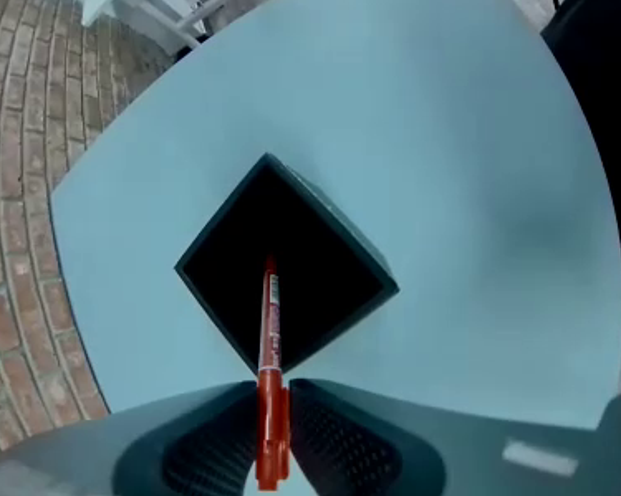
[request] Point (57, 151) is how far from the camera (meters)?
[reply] ~0.37 meters
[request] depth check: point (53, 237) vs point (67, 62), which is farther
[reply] Point (67, 62)
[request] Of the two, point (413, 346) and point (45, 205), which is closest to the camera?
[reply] Point (413, 346)
